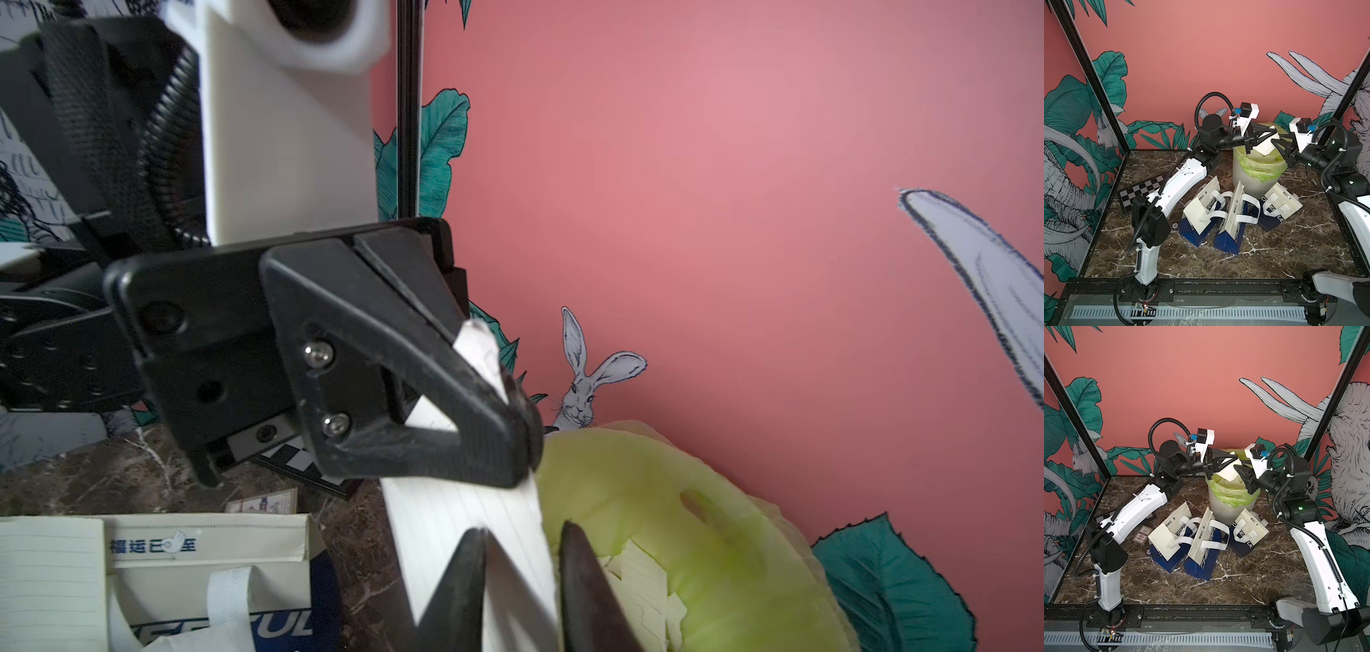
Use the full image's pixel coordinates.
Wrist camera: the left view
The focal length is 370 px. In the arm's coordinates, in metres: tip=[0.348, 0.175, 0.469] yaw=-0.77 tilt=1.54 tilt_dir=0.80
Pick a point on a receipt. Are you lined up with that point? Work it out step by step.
Receipt: pixel (452, 525)
Where the gripper would land if it went straight down: (519, 542)
Error right in the image ~ -0.018 m
Error up in the image ~ 0.007 m
Image right, in the arm's axes = (cos(yaw), sin(yaw)) = (cos(-0.77), sin(-0.77)) = (0.718, -0.696)
Image up, in the arm's axes = (-sin(yaw), cos(yaw)) = (0.696, 0.718)
Move = error right * image right + error up * image up = -0.018 * (0.718, -0.696) + 0.007 * (0.696, 0.718) = (-0.008, 0.018) m
New position = tip + move = (0.348, 0.175) + (-0.008, 0.018) = (0.340, 0.193) m
Length of the move = sqrt((-0.008)**2 + 0.018**2) = 0.01970 m
Lined up (within 0.02 m)? 0.01970 < 0.02, so yes
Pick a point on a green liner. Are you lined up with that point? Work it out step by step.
Green liner: pixel (678, 509)
Where the gripper would land if it went straight down: (519, 542)
Error right in the image ~ 0.207 m
Error up in the image ~ 0.196 m
Image right, in the arm's axes = (cos(yaw), sin(yaw)) = (cos(-0.77), sin(-0.77)) = (0.718, -0.696)
Image up, in the arm's axes = (-sin(yaw), cos(yaw)) = (0.696, 0.718)
Move = error right * image right + error up * image up = 0.207 * (0.718, -0.696) + 0.196 * (0.696, 0.718) = (0.285, -0.003) m
New position = tip + move = (0.348, 0.175) + (0.285, -0.003) = (0.633, 0.172) m
Length of the move = sqrt(0.285**2 + (-0.003)**2) = 0.285 m
Lined up (within 0.02 m)? 0.285 >= 0.02, so no
